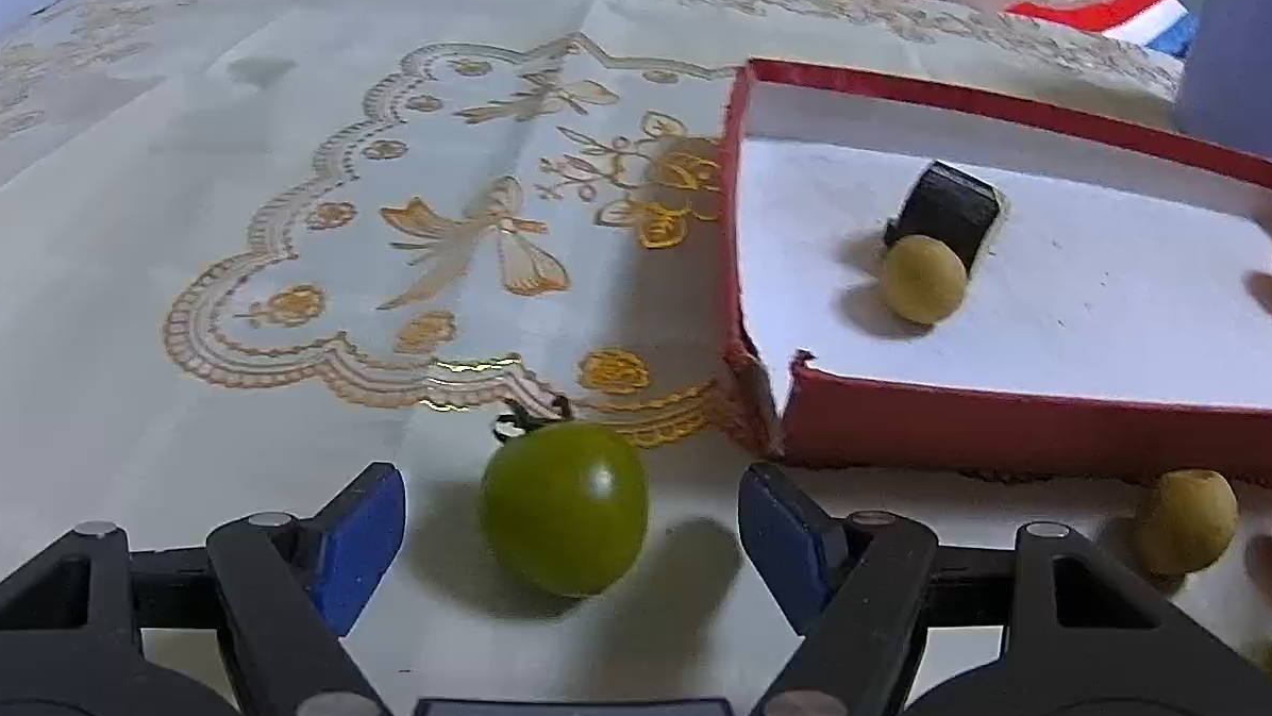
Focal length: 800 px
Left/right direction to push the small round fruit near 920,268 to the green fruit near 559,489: left.
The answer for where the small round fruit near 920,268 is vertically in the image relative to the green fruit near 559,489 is up.
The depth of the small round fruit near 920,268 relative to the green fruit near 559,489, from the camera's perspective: farther.
